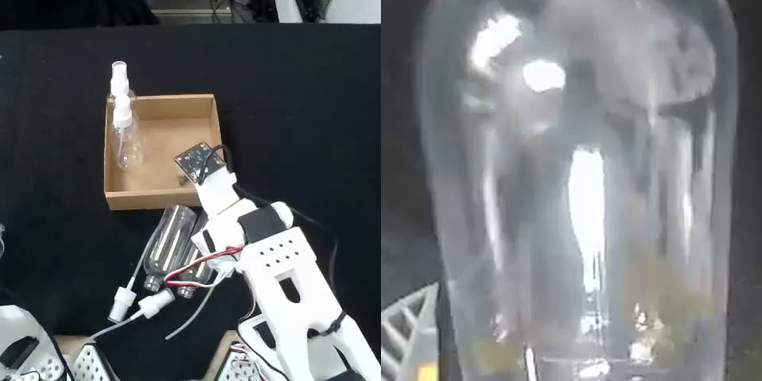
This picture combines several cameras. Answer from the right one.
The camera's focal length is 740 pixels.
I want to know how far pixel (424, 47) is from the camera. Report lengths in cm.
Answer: 11.3
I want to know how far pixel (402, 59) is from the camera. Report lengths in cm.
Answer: 11.9
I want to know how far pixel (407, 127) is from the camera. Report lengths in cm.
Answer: 12.3
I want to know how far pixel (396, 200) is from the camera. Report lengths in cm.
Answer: 12.9
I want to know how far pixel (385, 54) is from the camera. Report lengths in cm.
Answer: 11.8
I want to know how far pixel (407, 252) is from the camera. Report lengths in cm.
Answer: 13.3
